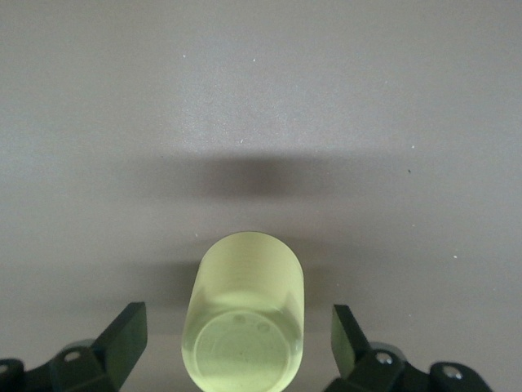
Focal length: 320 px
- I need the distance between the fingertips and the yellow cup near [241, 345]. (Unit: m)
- About 0.025 m.
